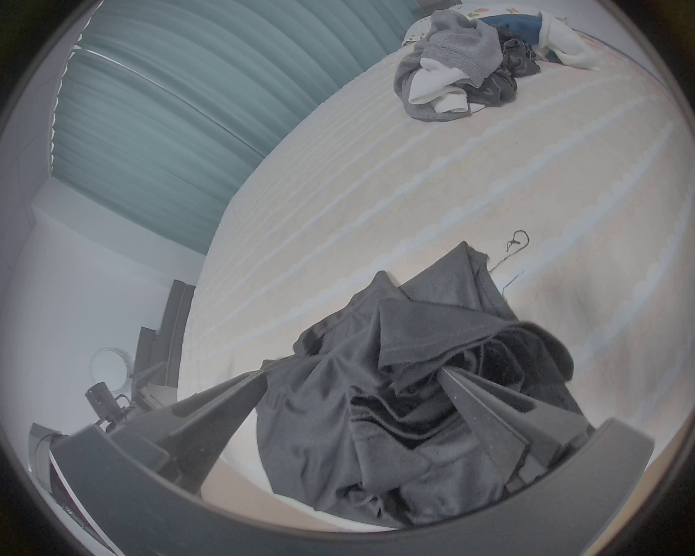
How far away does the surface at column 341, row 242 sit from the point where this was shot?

Its depth is about 25 cm.

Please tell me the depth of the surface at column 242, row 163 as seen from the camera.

That's 132 cm.

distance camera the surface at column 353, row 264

Estimated at 22 cm.

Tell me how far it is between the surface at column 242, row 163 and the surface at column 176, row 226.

About 122 cm apart.

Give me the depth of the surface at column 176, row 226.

Somewhere near 167 cm.

